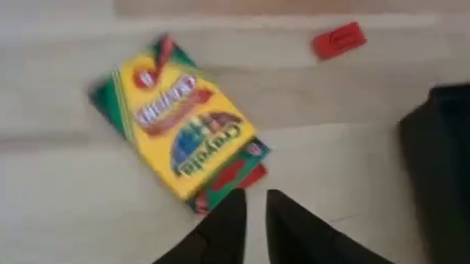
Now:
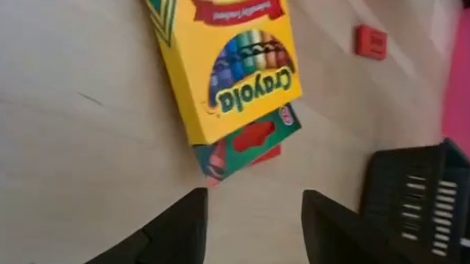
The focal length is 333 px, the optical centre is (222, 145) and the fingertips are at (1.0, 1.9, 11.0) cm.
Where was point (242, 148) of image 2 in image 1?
[219, 187]
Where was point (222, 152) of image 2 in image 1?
[202, 196]
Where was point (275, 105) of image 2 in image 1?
[232, 151]
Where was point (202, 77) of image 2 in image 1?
[165, 164]
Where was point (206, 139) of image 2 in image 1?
[181, 195]
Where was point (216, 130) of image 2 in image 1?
[186, 188]
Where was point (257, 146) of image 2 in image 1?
[230, 181]
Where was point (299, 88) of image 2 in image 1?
[251, 129]
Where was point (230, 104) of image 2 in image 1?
[190, 168]
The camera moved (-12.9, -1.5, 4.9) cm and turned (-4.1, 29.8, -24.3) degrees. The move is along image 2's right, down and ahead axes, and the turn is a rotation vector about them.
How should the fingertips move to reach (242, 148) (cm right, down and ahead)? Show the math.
In image 1: (219, 187)
Lens distortion: small
With the camera's turn undone = (219, 187) rotated by (4.1, -29.8, 24.3) degrees = (18, 121)
Disparity in x = 18 - 242 = -224 px
Pixels from centre = 18 - 222 = -204 px
Depth = (focal length * move right - pixels from centre * move ahead) / disparity = (333 * (-12.9) - (-204) * 4.9) / (-224) = (-4295.7 - (-999.6)) / (-224) = -3296.1 / (-224) = 14.7 cm
Right of the camera = (x - centre x) * depth / focal length = (242 - 222) * 14.7 / 333 = 0.9 cm
Down from the camera = (y - centre y) * depth / focal length = (148 - 145) * 14.7 / 333 = 0.1 cm
From the fingertips = (right, down, depth) - fingertips = (0.9, 0.1, 14.7) - (1.0, 1.9, 11.0) = (-0.1, -1.8, 3.7) cm
Would closing now pinch that exact spot? no
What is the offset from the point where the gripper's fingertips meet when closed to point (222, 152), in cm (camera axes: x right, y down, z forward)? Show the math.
In image 1: (202, 196)
Lens distortion: small
With the camera's turn undone = (202, 196) rotated by (4.1, -29.8, 24.3) degrees = (-9, 123)
Disparity in x = -9 - 222 = -231 px
Pixels from centre = -9 - 222 = -231 px
Depth = (focal length * move right - pixels from centre * move ahead) / disparity = (333 * (-12.9) - (-231) * 4.9) / (-231) = (-4295.7 - (-1131.9)) / (-231) = -3163.8 / (-231) = 13.7 cm
Right of the camera = (x - centre x) * depth / focal length = (222 - 222) * 13.7 / 333 = 0.0 cm
Down from the camera = (y - centre y) * depth / focal length = (152 - 145) * 13.7 / 333 = 0.3 cm
From the fingertips = (right, down, depth) - fingertips = (0.0, 0.3, 13.7) - (1.0, 1.9, 11.0) = (-1.0, -1.6, 2.7) cm
Would closing now pinch that exact spot? no
